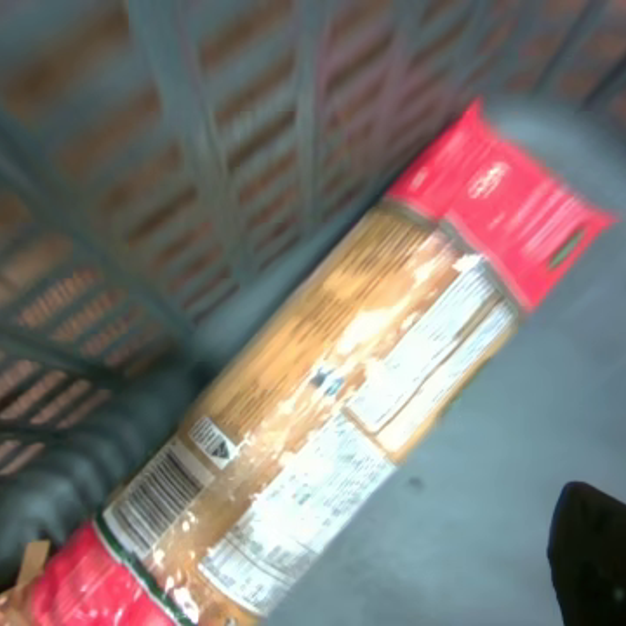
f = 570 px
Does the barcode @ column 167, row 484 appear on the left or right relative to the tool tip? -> left
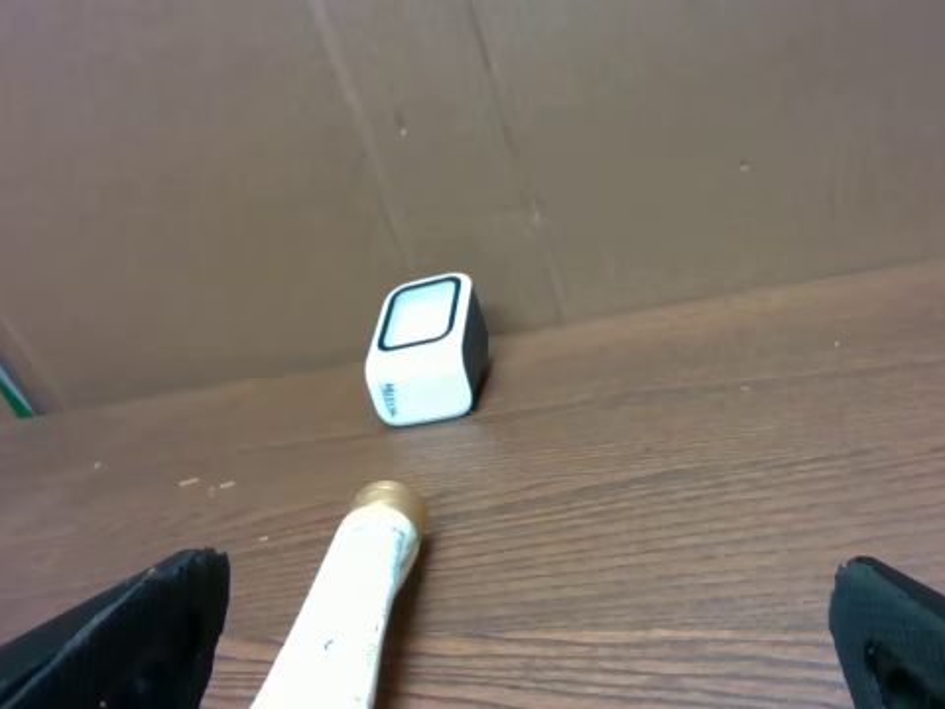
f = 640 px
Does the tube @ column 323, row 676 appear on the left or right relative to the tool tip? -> left
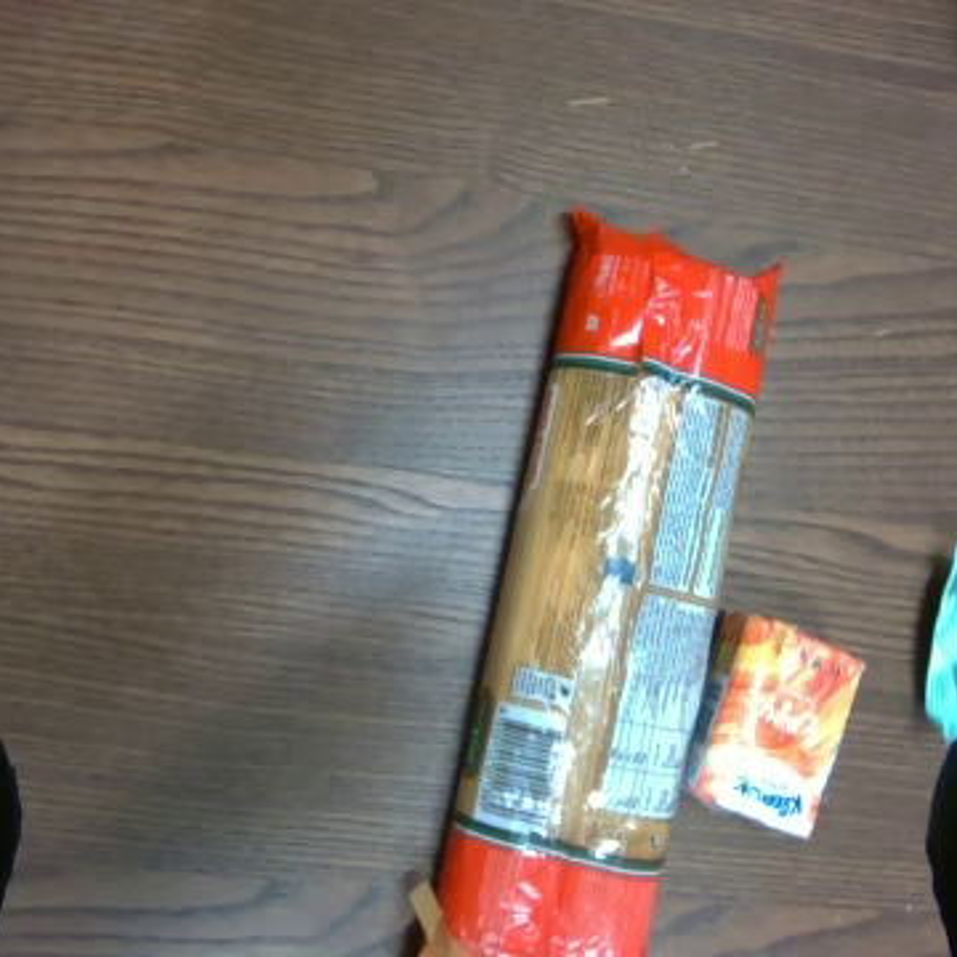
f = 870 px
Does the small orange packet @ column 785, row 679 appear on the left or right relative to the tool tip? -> right
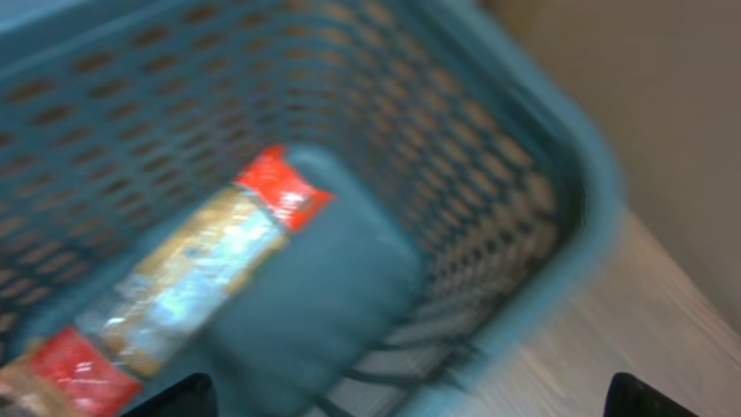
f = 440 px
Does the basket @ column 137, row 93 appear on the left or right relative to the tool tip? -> left
